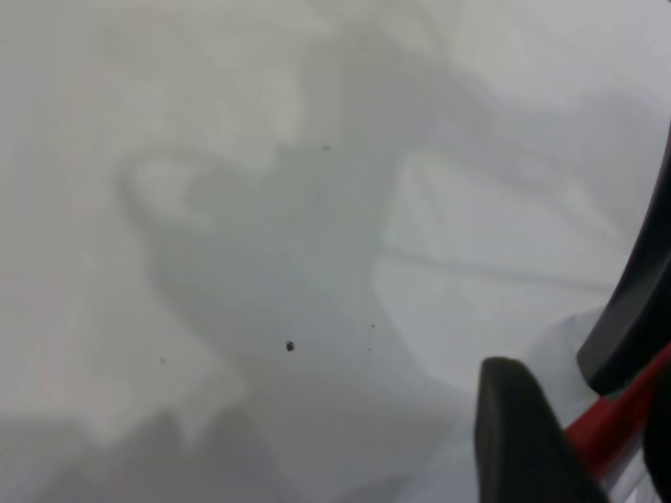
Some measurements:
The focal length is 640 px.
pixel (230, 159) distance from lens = 31.3 cm
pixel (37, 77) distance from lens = 27.8 cm
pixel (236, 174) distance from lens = 31.2 cm
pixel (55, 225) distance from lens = 26.2 cm
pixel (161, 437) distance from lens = 25.9 cm
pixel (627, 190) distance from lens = 45.7 cm
